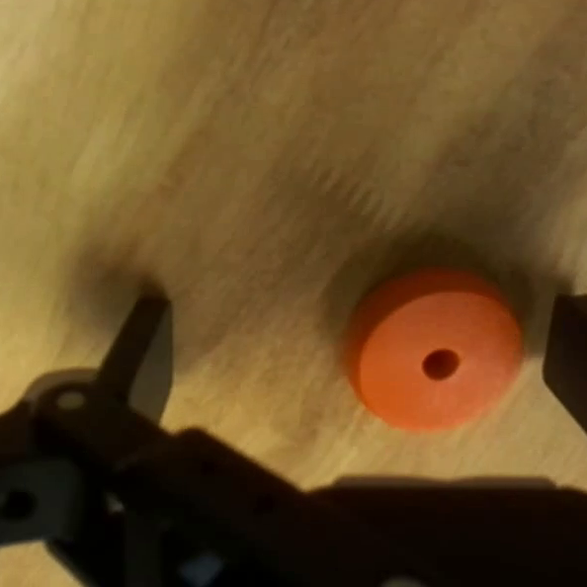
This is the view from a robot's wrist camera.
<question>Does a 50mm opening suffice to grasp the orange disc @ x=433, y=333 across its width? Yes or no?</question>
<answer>Yes.</answer>
